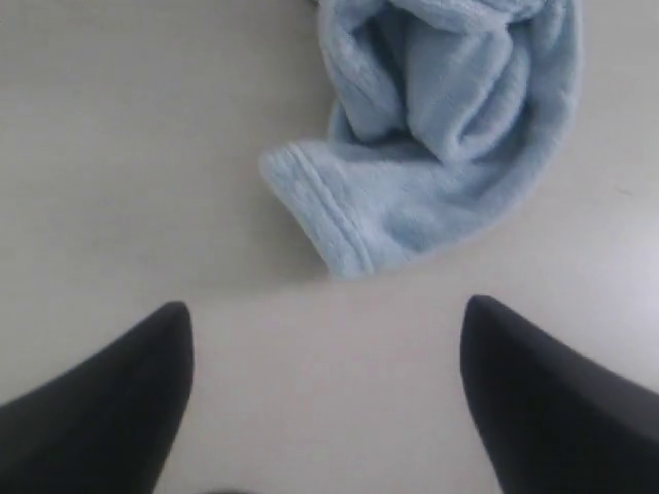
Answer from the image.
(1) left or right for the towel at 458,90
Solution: Right.
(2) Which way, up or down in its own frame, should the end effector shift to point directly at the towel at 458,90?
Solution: Up.
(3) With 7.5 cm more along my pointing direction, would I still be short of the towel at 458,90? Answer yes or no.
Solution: Yes
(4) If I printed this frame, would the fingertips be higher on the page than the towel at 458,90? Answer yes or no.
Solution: No.
